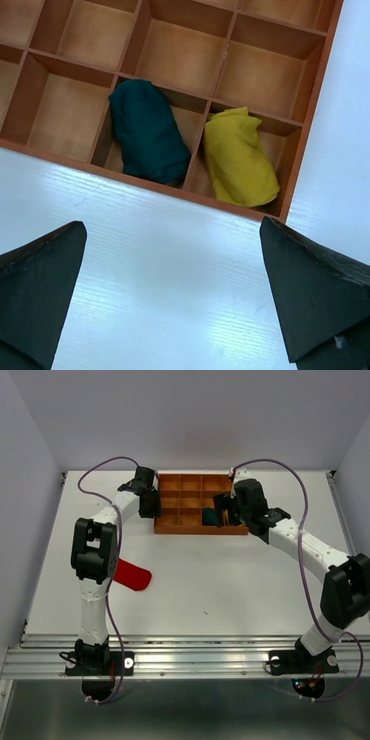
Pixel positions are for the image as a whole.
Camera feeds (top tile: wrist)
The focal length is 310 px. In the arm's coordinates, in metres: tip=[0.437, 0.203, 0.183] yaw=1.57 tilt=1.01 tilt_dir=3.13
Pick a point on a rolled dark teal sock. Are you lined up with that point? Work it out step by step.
Rolled dark teal sock: pixel (149, 131)
Going straight down, the gripper lands at: (176, 228)
Error right in the image ≈ -0.021 m
Error up in the image ≈ 0.079 m
Image right, in the arm's axes = (cos(yaw), sin(yaw)) = (cos(1.57), sin(1.57)) = (0.001, 1.000)
Image up, in the arm's axes = (-sin(yaw), cos(yaw)) = (-1.000, 0.001)
Move = error right × image right + error up × image up = -0.021 × (0.001, 1.000) + 0.079 × (-1.000, 0.001) = (-0.079, -0.021) m
Goal = tip + move = (0.437, 0.203) + (-0.079, -0.021) = (0.358, 0.182) m
Length of the move = √((-0.079)² + (-0.021)²) = 0.082 m
Lined up (within 0.02 m)? 0.082 ≥ 0.02, so no
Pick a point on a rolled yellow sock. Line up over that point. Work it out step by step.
Rolled yellow sock: pixel (239, 158)
Going straight down, the gripper lands at: (176, 228)
Error right in the image ≈ 0.053 m
Error up in the image ≈ 0.055 m
Image right, in the arm's axes = (cos(yaw), sin(yaw)) = (cos(1.57), sin(1.57)) = (0.001, 1.000)
Image up, in the arm's axes = (-sin(yaw), cos(yaw)) = (-1.000, 0.001)
Move = error right × image right + error up × image up = 0.053 × (0.001, 1.000) + 0.055 × (-1.000, 0.001) = (-0.055, 0.053) m
Goal = tip + move = (0.437, 0.203) + (-0.055, 0.053) = (0.382, 0.256) m
Length of the move = √((-0.055)² + 0.053²) = 0.076 m
Already lined up (within 0.02 m)? 0.076 ≥ 0.02, so no
